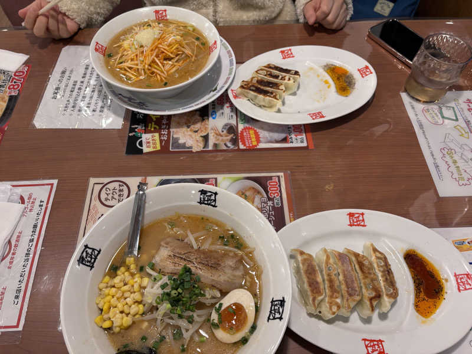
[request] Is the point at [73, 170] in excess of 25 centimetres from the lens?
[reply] yes
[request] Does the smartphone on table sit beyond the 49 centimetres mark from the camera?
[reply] yes
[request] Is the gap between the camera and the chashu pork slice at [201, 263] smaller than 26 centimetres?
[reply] no
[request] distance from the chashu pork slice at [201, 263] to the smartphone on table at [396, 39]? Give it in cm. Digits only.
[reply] 53.1
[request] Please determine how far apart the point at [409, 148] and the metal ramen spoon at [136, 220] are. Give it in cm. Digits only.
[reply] 40.7
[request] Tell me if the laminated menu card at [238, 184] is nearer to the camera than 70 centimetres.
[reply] yes
